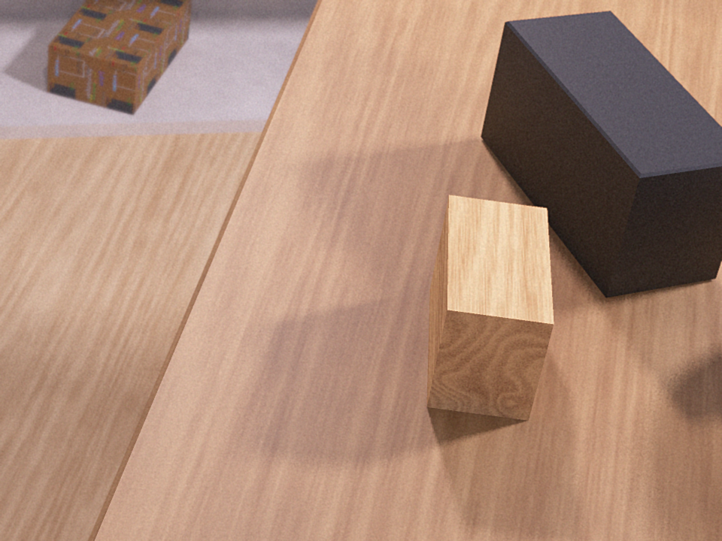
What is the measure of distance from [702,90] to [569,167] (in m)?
0.117

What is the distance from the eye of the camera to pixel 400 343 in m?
0.496

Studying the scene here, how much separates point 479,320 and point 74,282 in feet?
3.992

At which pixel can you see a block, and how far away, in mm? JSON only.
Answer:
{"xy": [489, 308], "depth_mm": 458}

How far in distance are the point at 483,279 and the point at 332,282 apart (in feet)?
0.202

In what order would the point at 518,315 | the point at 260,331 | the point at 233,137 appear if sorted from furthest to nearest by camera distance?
the point at 233,137, the point at 260,331, the point at 518,315

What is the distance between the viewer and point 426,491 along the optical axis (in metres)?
0.451

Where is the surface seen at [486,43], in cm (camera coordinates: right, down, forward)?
(4.5, -8.1, 63.3)

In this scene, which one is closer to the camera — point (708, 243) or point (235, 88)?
point (708, 243)

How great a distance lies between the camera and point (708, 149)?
512 mm

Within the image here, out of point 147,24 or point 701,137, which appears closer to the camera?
point 701,137

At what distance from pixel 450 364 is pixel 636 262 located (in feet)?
0.270

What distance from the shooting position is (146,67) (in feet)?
6.024

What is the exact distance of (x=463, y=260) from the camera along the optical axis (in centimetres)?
47.3

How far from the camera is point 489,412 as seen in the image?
0.476 m

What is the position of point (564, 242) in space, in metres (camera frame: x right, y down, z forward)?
(0.063, -0.009, 0.542)

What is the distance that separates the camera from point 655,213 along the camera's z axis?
1.669 feet

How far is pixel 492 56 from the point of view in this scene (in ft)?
2.057
